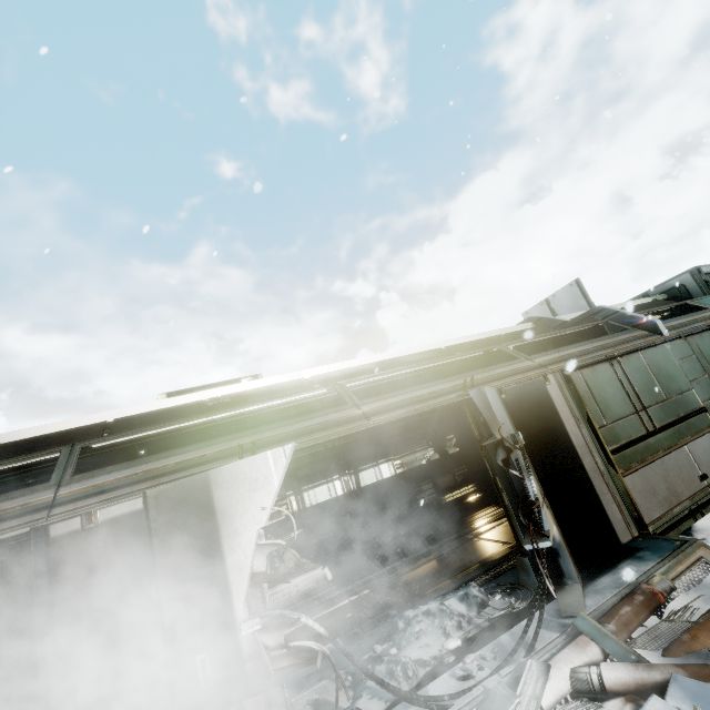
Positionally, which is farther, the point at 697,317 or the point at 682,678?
the point at 697,317

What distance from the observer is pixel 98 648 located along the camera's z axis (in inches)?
126

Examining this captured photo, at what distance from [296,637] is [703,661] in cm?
629

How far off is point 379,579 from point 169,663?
6.37 meters

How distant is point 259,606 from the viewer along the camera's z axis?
3.57 m

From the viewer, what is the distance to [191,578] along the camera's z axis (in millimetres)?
3201

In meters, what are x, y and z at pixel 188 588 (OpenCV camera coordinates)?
(-1.50, 2.09, 3.18)

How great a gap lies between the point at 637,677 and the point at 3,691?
5.14 meters

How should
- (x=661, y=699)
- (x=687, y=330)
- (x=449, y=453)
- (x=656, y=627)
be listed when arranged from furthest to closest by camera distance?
(x=449, y=453)
(x=687, y=330)
(x=656, y=627)
(x=661, y=699)

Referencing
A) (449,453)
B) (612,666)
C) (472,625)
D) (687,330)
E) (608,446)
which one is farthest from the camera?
(449,453)

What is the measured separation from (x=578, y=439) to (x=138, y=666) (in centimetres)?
626

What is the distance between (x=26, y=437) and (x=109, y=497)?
3.64 meters

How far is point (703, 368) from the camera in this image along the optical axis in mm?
7207

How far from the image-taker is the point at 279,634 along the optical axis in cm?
325

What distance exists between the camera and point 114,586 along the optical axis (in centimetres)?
337

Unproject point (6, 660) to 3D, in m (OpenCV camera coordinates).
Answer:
(-2.79, 2.44, 2.84)

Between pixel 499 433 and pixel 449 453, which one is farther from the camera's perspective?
pixel 449 453

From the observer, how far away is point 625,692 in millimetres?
2990

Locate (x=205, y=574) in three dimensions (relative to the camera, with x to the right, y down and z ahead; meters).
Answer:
(-1.35, 1.98, 3.21)

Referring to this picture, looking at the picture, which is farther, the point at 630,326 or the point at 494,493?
the point at 494,493

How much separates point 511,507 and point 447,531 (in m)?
6.34

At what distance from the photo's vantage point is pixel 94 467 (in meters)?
7.77

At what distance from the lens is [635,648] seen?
11.2 feet
